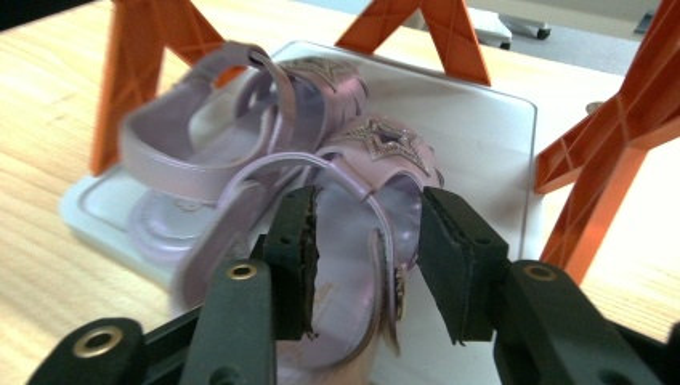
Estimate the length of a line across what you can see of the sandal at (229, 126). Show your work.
Actual size ≈ 12.7 cm
Edges: (136, 203), (314, 58)
Size in the image = √((314 - 136)² + (203 - 58)²) = 230 px
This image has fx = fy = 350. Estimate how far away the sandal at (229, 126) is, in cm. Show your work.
Distance = focal length × actual size / size in the image = 350 × 12.7 / 230 = 19.3 cm
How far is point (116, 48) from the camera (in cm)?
17.9
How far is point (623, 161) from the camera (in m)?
0.116
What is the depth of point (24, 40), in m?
0.325
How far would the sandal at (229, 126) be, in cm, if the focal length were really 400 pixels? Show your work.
Distance = focal length × actual size / size in the image = 400 × 12.7 / 230 = 22.1 cm
